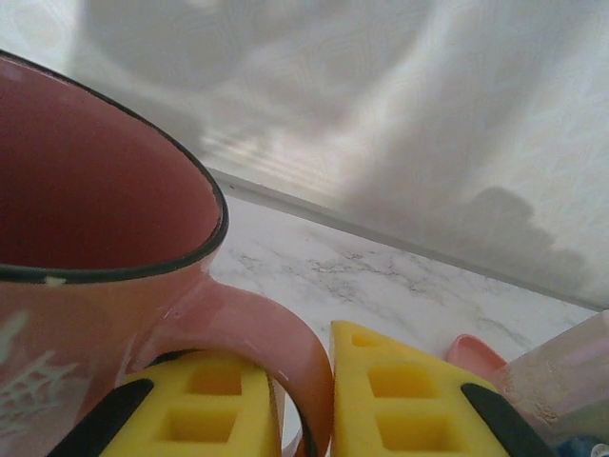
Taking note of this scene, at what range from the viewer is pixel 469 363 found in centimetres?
31.5

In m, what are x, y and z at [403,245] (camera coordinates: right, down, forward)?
(0.115, 0.021, 0.427)

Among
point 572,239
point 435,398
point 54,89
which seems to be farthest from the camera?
point 572,239

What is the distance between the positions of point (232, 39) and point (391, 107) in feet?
0.465

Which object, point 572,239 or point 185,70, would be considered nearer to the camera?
point 185,70

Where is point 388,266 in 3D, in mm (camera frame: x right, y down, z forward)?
(84, 39, 367)

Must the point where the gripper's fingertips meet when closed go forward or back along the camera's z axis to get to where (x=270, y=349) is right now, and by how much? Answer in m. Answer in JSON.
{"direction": "back", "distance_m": 0.027}

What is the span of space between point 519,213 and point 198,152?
38.6cm

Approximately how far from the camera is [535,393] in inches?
9.98

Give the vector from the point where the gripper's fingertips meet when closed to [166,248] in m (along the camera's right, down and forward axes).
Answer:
(-0.039, -0.024, 0.008)

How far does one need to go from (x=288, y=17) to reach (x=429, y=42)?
0.364 ft

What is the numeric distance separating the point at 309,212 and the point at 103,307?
31.8 cm

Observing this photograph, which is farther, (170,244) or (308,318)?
(308,318)

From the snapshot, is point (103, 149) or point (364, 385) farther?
point (103, 149)

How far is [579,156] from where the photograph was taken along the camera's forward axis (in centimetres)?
40.4

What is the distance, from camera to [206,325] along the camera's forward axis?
0.223 feet

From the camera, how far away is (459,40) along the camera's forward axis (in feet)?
0.941

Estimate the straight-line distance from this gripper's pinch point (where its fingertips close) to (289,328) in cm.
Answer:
2.4

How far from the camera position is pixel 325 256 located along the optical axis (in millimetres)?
323

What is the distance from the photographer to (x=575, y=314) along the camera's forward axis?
565mm

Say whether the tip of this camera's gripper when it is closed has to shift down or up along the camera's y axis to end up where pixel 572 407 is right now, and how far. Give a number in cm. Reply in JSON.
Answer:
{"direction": "down", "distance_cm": 8.5}

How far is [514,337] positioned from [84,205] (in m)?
0.437

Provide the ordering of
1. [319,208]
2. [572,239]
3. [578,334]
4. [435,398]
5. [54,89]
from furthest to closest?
[572,239], [319,208], [578,334], [54,89], [435,398]

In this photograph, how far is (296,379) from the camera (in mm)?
67

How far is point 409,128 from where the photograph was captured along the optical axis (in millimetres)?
338

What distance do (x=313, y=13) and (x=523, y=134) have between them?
24.6 centimetres

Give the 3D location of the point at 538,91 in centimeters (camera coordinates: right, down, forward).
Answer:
(21.3, -12.2, 33.4)
